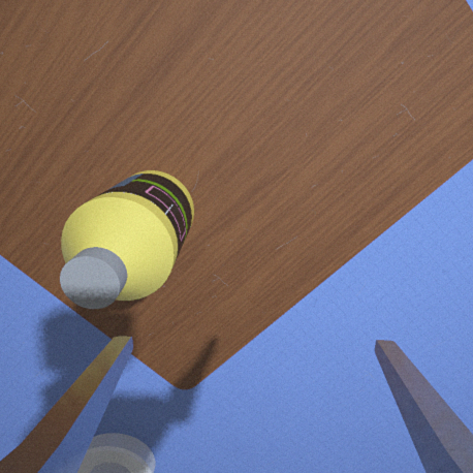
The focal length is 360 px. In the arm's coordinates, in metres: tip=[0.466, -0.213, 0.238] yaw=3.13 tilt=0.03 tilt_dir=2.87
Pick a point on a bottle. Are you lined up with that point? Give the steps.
Bottle: at (125, 240)
Where the gripper would land: (247, 198)
Gap right in the picture ≈ -0.069 m
Gap up in the picture ≈ 0.004 m
Picture right, in the arm's axes = (cos(yaw), sin(yaw)) = (cos(3.13), sin(3.13)) = (-1.000, 0.012)
Picture up, in the arm's axes = (-sin(yaw), cos(yaw)) = (-0.012, -1.000)
Move = gap right × picture right + gap up × picture up = -0.069 × (-1.000, 0.012) + 0.004 × (-0.012, -1.000) = (0.069, -0.005) m
New position = tip + move = (0.466, -0.213) + (0.069, -0.005) = (0.535, -0.218) m
Length of the move = √(0.069² + (-0.005)²) = 0.069 m
Lined up (within 0.02 m)? 0.069 ≥ 0.02, so no
